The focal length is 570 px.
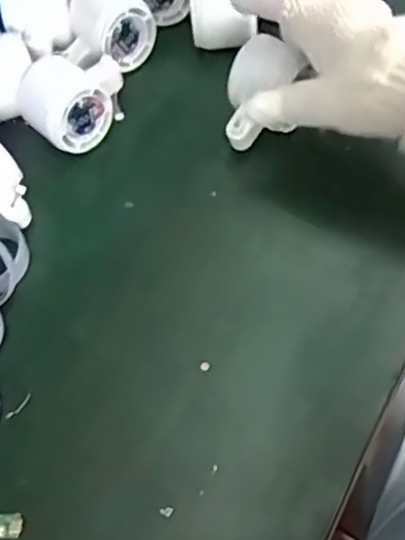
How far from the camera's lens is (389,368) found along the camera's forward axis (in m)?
0.378

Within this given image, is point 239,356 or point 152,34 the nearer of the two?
point 239,356

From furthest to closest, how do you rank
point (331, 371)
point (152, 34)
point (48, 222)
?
point (152, 34)
point (48, 222)
point (331, 371)

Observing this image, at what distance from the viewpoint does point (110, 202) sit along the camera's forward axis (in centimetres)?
48.3

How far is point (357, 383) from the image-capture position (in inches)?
14.71

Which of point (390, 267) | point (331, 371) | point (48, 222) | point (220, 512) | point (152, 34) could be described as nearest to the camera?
point (220, 512)

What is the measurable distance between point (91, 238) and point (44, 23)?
201 mm

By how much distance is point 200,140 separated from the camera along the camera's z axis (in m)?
0.500

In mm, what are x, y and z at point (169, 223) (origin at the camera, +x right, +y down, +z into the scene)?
(-25, -34, 462)

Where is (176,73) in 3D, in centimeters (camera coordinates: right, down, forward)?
(-2.1, -16.9, 54.1)

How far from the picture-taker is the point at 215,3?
0.523 meters

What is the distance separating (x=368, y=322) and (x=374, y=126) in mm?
131

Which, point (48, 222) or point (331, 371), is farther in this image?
point (48, 222)

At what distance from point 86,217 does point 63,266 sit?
0.152ft

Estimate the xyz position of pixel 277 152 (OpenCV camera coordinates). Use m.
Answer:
(0.062, -0.094, 0.491)

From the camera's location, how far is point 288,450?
1.166 feet

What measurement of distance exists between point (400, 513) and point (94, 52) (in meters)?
0.478

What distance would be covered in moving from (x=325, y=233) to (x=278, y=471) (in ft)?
0.620

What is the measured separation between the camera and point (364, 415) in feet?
1.182

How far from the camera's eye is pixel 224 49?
1.773 feet

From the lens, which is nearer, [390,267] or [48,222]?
[390,267]

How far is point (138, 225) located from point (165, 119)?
10.6 cm

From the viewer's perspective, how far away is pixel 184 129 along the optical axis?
508 mm
